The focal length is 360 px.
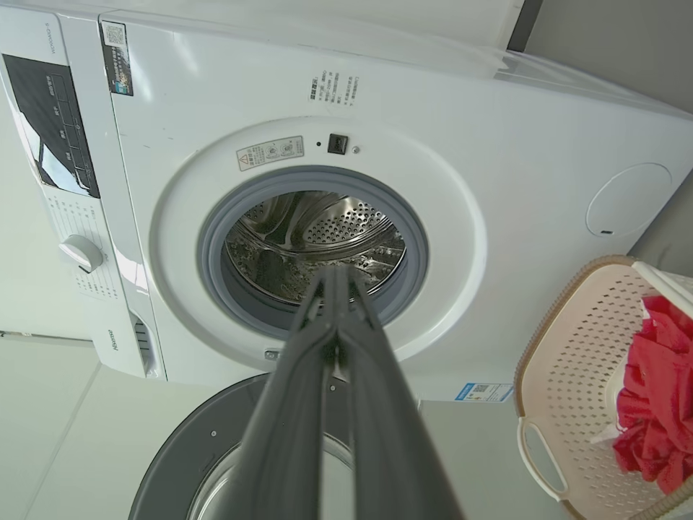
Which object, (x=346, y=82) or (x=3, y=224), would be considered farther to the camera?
(x=3, y=224)

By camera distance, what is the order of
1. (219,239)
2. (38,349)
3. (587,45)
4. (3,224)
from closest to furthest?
(219,239)
(587,45)
(3,224)
(38,349)

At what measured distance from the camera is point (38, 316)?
1333 mm

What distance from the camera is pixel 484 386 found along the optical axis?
2.451 ft

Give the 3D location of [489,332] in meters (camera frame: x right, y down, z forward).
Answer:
(0.245, 0.126, 0.632)

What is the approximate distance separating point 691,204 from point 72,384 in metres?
1.685

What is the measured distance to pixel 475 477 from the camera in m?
0.937

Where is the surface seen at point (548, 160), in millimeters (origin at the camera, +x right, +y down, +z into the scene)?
(240, -119, 436)

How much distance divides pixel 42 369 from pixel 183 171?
1329 millimetres

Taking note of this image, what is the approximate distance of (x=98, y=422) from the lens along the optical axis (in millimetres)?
1117

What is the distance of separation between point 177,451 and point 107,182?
413mm

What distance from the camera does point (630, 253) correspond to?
0.560 metres

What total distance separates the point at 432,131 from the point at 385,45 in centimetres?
13.7

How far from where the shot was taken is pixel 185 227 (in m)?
0.475

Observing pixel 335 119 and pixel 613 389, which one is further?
pixel 613 389

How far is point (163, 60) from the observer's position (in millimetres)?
336

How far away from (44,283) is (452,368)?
1411mm

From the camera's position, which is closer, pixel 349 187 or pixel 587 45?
pixel 349 187

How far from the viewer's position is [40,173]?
0.411m

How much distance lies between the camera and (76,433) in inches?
42.57

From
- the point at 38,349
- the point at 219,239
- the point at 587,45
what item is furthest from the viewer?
the point at 38,349

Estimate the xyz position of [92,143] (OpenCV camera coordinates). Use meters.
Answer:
(-0.283, -0.130, 0.383)

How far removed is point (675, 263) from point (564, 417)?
0.271 meters
